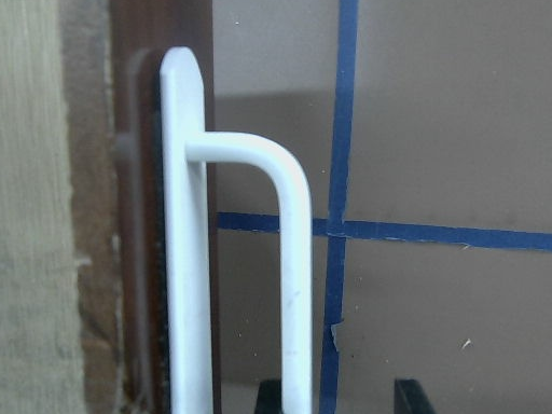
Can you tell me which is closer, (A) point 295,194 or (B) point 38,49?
(A) point 295,194

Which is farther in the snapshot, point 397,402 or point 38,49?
point 38,49

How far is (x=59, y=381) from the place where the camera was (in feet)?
0.64

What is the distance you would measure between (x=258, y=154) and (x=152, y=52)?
41 millimetres

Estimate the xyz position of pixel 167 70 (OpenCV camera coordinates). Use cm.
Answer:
(-3.0, -3.7, 14.1)

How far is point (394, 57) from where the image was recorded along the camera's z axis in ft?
0.87

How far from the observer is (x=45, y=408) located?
19.6 cm

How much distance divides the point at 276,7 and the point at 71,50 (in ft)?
0.56

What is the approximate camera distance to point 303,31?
0.27 metres

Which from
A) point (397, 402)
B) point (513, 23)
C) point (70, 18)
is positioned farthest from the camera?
point (513, 23)

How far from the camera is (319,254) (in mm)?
279

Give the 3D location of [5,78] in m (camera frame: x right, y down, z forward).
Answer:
(-0.102, -0.049, 0.196)

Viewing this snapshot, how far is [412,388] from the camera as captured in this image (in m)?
0.14

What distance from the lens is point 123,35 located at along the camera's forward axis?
13.2cm

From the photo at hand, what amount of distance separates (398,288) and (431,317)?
0.95 inches

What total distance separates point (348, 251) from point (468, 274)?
2.59 inches

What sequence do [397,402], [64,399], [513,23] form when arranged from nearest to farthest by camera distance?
[397,402], [64,399], [513,23]

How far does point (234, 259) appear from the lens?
290 millimetres

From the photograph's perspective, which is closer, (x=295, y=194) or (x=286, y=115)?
(x=295, y=194)

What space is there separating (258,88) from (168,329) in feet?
0.56

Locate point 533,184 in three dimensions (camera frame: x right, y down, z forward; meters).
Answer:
(0.134, -0.012, 0.253)

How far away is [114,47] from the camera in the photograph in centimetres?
13.0

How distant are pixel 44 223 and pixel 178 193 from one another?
8.2cm
